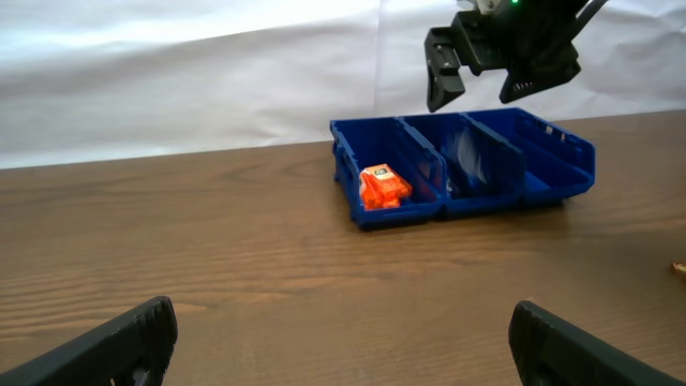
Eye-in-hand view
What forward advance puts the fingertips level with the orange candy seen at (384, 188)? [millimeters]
Around 301mm forward.
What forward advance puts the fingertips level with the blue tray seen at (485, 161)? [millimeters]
Around 366mm forward.
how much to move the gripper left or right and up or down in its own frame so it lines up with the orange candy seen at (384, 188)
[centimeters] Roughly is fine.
It's 4cm right and 10cm down.
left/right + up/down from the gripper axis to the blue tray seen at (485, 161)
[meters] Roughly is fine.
It's 0.17m right and 0.09m down.
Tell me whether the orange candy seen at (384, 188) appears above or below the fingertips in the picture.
The orange candy seen at (384, 188) appears above the fingertips in the picture.
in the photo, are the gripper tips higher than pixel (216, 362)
Yes.
